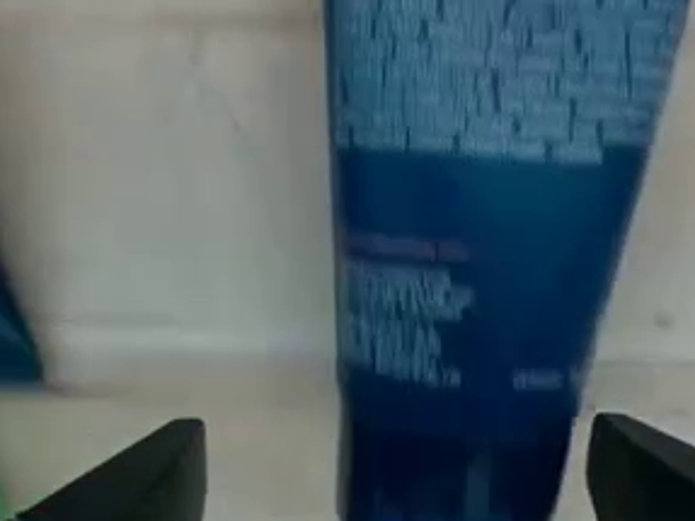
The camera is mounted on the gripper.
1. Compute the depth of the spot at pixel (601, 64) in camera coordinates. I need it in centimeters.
It's roughly 7.8 cm from the lens.
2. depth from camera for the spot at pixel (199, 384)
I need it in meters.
Looks like 0.113 m.
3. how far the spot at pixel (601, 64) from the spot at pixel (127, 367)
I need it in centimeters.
It comes to 7.4 cm.
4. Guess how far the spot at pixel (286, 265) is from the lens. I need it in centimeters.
I'd say 10.4 cm.
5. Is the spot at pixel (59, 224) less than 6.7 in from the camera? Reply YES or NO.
YES.
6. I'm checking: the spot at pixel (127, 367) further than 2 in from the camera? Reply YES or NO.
YES.
